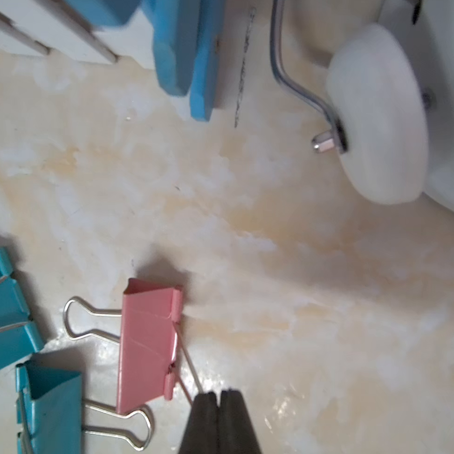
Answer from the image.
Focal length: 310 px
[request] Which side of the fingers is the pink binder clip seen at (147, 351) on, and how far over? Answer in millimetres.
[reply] I'd say 30 millimetres to the left.
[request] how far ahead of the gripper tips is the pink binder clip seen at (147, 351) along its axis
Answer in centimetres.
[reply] 4 centimetres forward.
